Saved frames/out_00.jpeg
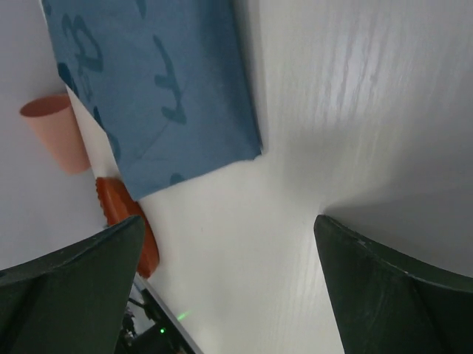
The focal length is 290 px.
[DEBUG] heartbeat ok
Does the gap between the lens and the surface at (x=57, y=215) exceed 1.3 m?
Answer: No
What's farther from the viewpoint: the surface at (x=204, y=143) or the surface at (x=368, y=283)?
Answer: The surface at (x=204, y=143)
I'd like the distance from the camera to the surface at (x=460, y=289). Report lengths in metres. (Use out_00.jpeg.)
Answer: 0.059 m
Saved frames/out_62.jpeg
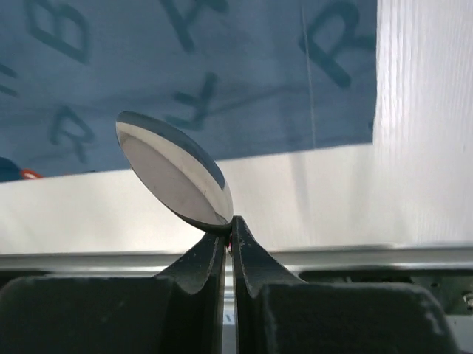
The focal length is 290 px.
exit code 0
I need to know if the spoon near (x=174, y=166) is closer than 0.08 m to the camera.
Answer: No
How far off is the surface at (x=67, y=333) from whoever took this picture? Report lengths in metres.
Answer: 0.030 m
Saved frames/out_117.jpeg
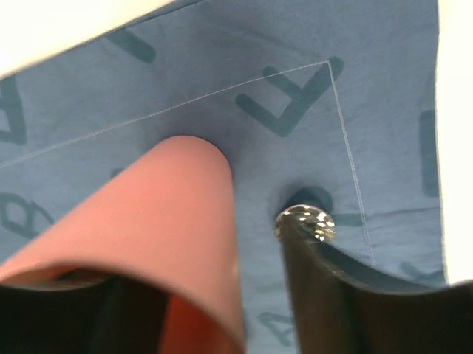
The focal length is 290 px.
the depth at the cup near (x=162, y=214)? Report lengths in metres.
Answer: 0.104 m
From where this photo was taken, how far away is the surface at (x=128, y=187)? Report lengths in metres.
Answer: 0.116 m
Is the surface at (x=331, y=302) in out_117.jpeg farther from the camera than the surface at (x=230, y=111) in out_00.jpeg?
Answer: No
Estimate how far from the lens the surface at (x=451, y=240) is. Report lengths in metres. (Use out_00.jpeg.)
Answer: 0.097 m
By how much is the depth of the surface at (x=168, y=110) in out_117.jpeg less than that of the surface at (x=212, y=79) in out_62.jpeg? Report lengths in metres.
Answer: 0.075 m
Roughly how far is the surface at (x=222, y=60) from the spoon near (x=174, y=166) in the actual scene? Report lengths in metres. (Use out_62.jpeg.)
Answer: 0.159 m
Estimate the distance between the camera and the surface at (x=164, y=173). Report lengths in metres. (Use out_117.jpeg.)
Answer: 0.131 m
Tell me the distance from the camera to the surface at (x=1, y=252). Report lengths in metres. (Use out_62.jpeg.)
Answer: 0.468 m
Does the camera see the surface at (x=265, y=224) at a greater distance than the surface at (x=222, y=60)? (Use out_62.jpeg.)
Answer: Yes
